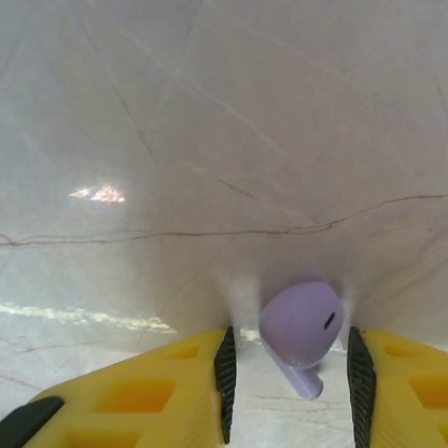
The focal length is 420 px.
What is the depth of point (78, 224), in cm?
7.7
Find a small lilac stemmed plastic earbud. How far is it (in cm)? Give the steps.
Location: (303, 319)
Opposite edges: (259, 323), (330, 345)
Span in pixels = √((330 - 259)² + (345 - 323)²) = 74 px
Physical span ≈ 1.5 cm
Depth = focal length × physical span / span in pixels = 420 × 1.5 / 74 = 8.5 cm
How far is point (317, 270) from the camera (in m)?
0.083
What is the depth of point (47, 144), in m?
0.070
